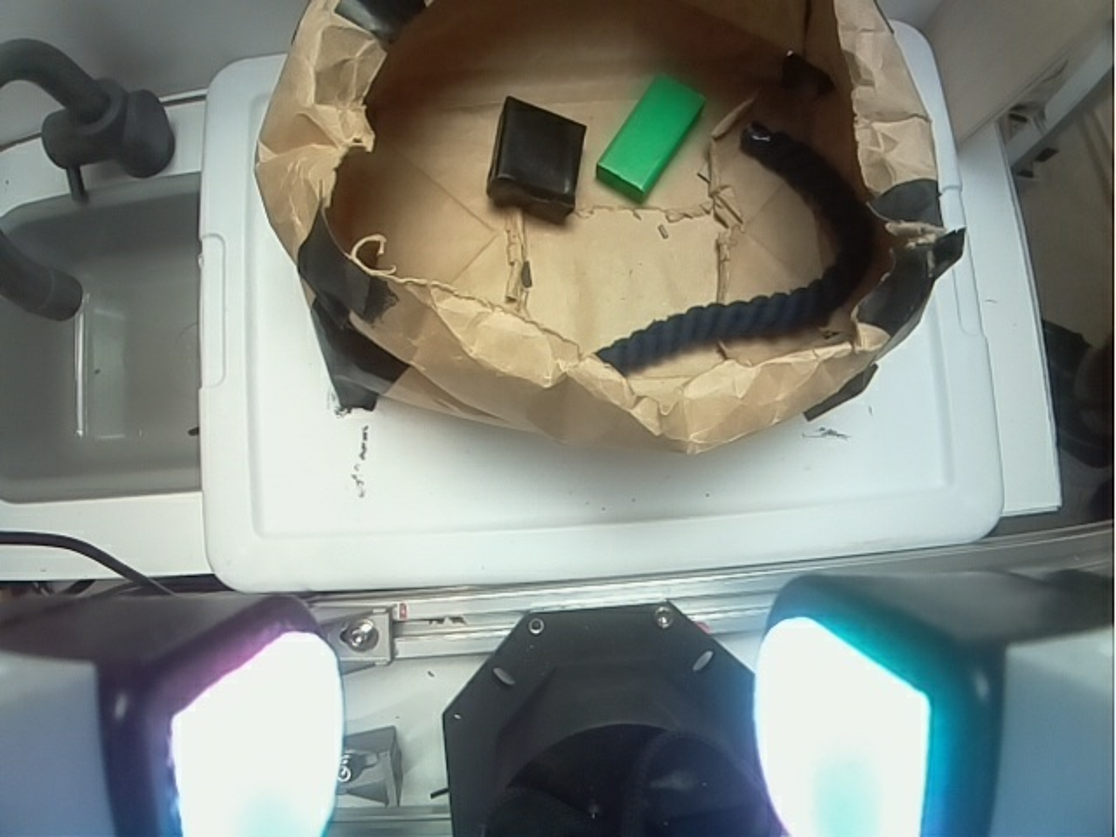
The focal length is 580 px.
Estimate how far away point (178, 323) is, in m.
0.319
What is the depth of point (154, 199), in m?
0.323
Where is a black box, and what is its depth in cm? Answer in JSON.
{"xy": [537, 152], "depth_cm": 27.6}
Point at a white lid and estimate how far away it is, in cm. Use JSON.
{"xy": [595, 499], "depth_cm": 28.9}
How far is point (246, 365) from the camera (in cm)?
29.8
